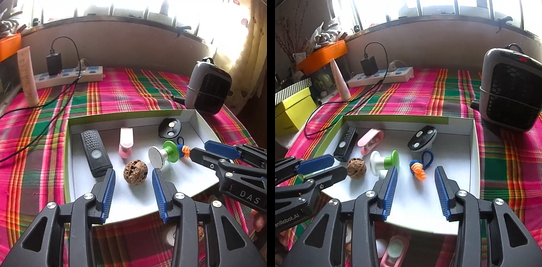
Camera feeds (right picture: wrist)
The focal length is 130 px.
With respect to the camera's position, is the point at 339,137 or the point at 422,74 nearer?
the point at 339,137

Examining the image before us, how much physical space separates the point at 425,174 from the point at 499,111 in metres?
0.151

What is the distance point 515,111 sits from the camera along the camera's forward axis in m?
0.141

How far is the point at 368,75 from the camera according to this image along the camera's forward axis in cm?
41.0

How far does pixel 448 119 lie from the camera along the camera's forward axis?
0.567ft

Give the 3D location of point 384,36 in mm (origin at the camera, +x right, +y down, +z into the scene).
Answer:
(-106, -409, 412)

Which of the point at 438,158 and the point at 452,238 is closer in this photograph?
the point at 452,238

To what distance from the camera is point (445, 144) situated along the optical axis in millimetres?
181

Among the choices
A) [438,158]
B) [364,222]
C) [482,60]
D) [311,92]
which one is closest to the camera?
[364,222]

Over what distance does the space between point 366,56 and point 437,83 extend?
0.276 m

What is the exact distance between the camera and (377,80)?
0.386 m

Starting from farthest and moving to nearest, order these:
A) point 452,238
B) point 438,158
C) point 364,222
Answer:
point 438,158, point 452,238, point 364,222

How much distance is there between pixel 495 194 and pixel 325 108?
49.8 cm

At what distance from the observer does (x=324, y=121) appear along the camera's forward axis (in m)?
0.304

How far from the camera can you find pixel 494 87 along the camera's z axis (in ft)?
0.468

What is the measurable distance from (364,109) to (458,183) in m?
0.259

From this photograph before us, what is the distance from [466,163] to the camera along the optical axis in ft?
0.504

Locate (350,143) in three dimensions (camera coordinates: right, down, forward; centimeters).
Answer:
(-9.8, 1.5, 19.7)

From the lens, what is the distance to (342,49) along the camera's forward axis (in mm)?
424

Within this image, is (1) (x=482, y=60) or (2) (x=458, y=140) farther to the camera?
(1) (x=482, y=60)

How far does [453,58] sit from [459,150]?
1.342 feet

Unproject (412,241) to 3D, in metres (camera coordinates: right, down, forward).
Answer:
(0.003, 0.118, 0.102)

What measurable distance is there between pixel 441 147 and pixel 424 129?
3.6cm
